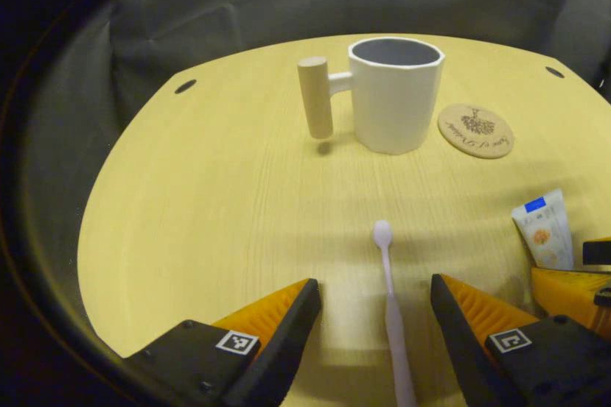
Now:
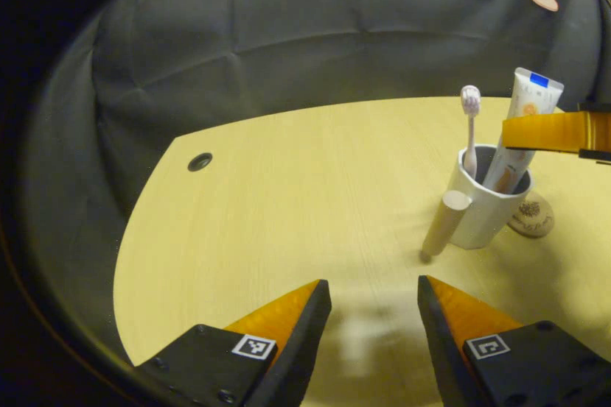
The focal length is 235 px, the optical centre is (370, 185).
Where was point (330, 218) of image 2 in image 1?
[264, 114]
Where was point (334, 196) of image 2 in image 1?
[276, 98]
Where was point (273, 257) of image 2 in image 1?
[206, 143]
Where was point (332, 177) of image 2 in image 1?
[282, 86]
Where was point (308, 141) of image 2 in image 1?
[277, 64]
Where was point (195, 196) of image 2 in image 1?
[174, 110]
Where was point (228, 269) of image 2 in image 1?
[173, 155]
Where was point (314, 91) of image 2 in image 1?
[298, 28]
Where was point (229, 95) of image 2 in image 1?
[225, 35]
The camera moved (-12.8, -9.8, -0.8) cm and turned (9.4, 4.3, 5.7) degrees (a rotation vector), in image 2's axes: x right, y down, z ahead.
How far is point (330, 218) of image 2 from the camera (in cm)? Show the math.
Match in image 1: (264, 114)
Lens distortion: too large to triangulate
Depth ≈ 30.4 cm
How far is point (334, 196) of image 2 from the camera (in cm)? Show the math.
Match in image 1: (276, 98)
Lens distortion: too large to triangulate
Depth ≈ 33.2 cm
